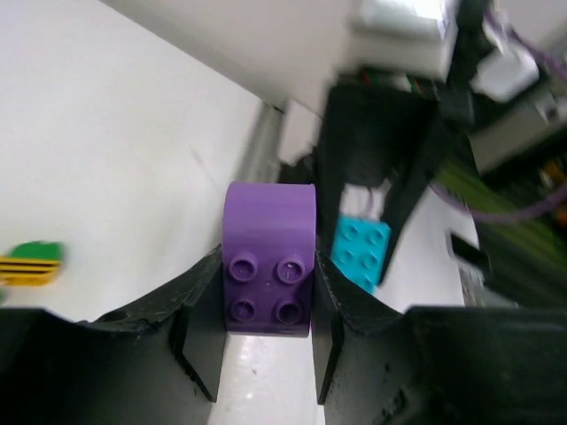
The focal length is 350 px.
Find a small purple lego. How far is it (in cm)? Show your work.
Location: (268, 219)
Endpoints: (265, 334), (270, 184)
Apparent size = √((270 − 265)² + (334 − 184)²) = 150 px
True size ≈ 5.7 cm
Depth = focal length × true size ÷ apparent size = 350 × 5.7 ÷ 150 = 13.3 cm
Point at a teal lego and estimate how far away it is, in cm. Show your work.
Location: (361, 239)
Endpoints: (332, 248), (383, 259)
Apparent size = √((383 − 332)² + (259 − 248)²) = 52 px
True size ≈ 3.2 cm
Depth = focal length × true size ÷ apparent size = 350 × 3.2 ÷ 52 = 21.5 cm
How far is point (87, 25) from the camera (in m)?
0.584
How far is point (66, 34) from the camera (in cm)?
55.3
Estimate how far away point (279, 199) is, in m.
0.128
